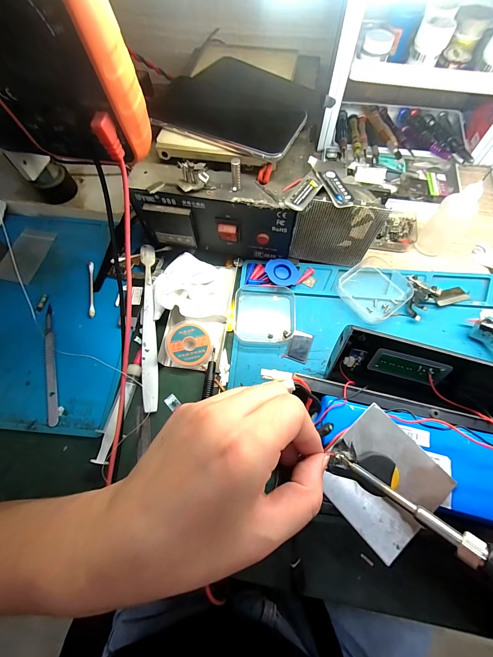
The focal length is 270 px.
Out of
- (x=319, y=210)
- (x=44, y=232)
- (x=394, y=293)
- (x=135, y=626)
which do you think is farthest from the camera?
(x=135, y=626)

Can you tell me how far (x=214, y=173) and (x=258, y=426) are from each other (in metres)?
0.233

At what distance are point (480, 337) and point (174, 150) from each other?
34.1 cm

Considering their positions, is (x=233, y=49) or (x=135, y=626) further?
(x=135, y=626)

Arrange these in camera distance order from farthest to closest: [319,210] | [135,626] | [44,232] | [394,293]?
1. [135,626]
2. [44,232]
3. [394,293]
4. [319,210]

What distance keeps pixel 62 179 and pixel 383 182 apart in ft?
1.318

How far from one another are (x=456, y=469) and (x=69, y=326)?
0.352m

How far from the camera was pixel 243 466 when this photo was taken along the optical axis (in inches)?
4.83

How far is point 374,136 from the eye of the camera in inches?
14.98

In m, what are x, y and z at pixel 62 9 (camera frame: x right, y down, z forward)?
(-0.081, -0.140, 0.120)

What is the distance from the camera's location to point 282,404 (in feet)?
0.486

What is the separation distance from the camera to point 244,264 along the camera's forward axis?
1.026ft

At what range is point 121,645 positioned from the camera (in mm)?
378

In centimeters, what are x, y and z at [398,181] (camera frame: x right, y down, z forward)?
(20.1, -19.4, 36.0)

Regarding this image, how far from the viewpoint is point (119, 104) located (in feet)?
0.519

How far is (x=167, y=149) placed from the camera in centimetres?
25.1

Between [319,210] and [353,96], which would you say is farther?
[353,96]

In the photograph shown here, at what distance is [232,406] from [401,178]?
390mm

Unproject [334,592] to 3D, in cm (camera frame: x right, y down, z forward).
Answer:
(6.5, 19.3, 19.9)

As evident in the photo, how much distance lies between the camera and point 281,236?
27.5 centimetres

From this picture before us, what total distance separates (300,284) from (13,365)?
0.995ft

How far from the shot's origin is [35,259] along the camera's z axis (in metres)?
0.316

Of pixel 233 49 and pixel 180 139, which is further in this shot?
pixel 233 49
